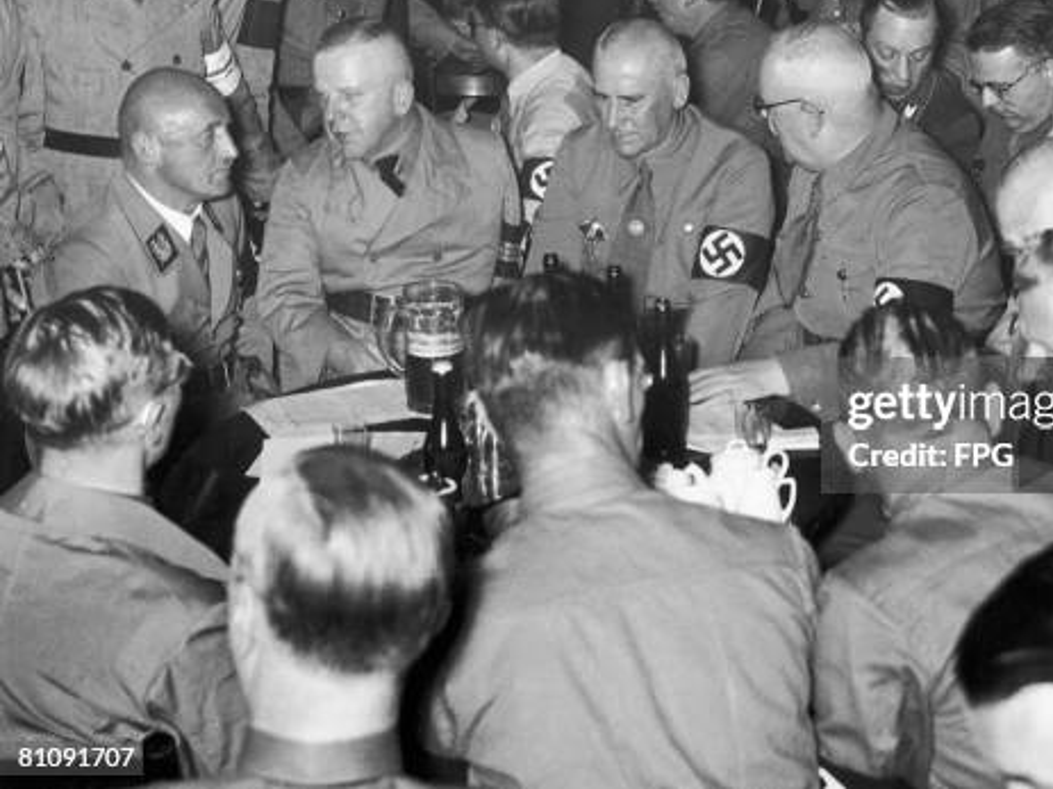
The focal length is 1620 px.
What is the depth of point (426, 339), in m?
3.307
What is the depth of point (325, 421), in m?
3.219
